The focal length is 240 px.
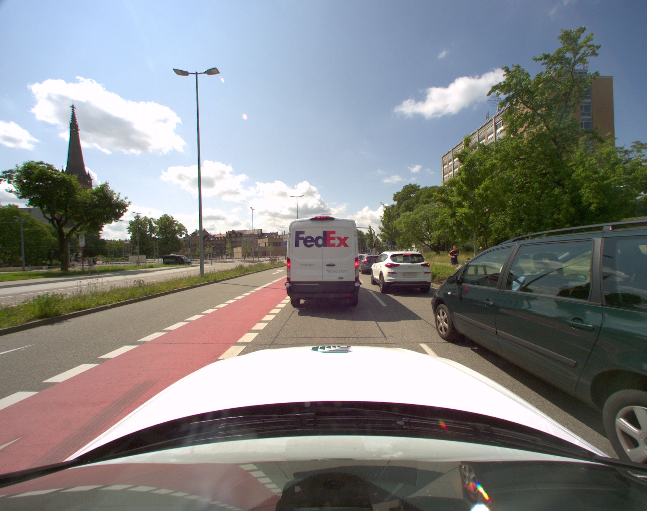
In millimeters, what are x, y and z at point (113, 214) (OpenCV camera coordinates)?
(-24050, -4401, 27111)

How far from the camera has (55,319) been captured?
5661 mm

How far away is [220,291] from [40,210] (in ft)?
97.3

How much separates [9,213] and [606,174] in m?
131

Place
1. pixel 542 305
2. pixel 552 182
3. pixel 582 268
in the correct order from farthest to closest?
pixel 552 182 → pixel 542 305 → pixel 582 268

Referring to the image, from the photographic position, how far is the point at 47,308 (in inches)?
228

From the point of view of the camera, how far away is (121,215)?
91.3ft

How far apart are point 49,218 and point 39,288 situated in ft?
48.9

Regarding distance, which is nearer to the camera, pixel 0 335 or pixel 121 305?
pixel 0 335

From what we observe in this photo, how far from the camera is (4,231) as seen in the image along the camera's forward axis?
75197mm

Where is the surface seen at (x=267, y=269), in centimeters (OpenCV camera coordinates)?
(-594, 150, 2370)

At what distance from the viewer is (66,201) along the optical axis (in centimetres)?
2526

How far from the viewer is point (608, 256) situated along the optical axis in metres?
1.90

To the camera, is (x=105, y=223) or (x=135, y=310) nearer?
(x=135, y=310)

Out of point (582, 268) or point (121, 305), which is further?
point (121, 305)

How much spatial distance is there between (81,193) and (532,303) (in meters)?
35.9

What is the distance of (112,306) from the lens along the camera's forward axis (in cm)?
715

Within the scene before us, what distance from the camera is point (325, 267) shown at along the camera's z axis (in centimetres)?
635

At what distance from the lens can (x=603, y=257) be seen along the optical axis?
1919mm

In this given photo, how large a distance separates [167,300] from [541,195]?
939 inches

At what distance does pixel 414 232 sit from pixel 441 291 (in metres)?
32.2

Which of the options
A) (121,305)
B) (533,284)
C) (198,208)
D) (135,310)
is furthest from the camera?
(198,208)

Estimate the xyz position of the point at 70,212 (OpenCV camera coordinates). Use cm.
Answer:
(-2761, -437, 2593)
